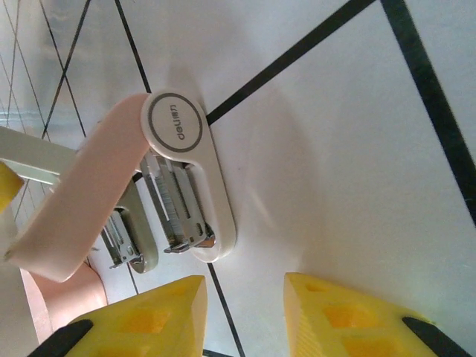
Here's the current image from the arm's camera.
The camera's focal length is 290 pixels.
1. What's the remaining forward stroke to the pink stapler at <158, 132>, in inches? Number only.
1
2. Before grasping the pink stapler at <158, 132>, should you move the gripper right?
no
